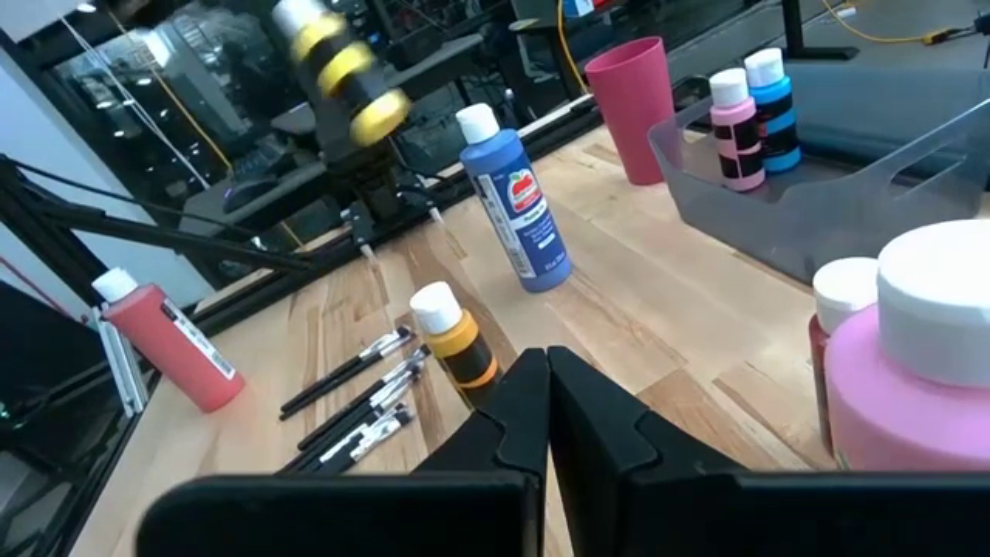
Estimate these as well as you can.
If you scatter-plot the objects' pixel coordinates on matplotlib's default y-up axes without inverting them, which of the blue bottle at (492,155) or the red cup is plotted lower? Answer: The red cup
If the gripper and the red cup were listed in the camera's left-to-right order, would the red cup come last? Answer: Yes
